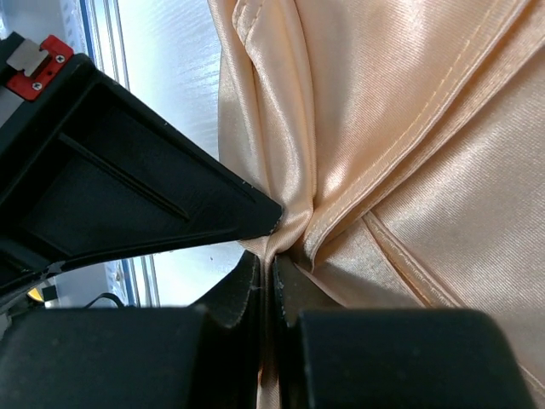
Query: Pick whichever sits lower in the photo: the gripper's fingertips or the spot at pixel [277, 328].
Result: the spot at pixel [277, 328]
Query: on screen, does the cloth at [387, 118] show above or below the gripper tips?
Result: above
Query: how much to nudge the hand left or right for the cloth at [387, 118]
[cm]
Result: right by 3.8
